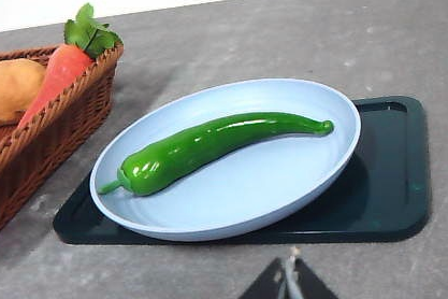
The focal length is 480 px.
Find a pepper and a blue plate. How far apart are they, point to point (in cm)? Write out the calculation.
Pepper: pixel (164, 161), depth ~ 34.7 cm
Blue plate: pixel (258, 184), depth ~ 34.4 cm
Difference in the image plane ~ 6.9 cm
Depth difference = 34.7 - 34.4 = 0.3 cm
Straight-line distance = sqrt(difference in the image plane**2 + depth difference**2) = sqrt(6.9**2 + 0.3**2) = 6.9 cm
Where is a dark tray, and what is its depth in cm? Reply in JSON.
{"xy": [377, 200], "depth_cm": 31.2}
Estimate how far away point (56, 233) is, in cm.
35.3
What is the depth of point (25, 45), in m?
0.745
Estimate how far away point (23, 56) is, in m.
0.507
